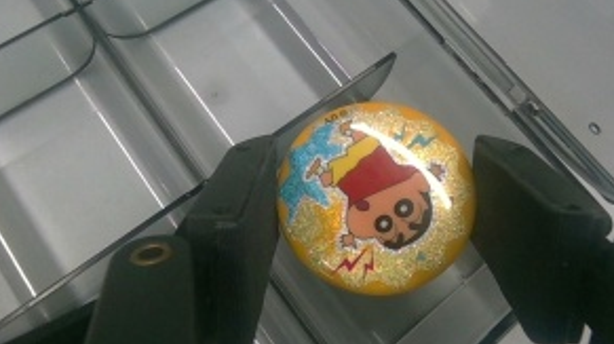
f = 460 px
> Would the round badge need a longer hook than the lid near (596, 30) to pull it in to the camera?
no
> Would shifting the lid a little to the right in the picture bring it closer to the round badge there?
no
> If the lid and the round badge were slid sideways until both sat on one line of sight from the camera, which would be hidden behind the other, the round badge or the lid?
the lid
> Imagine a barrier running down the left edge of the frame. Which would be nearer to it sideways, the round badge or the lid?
the round badge
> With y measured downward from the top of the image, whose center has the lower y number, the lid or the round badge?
the lid
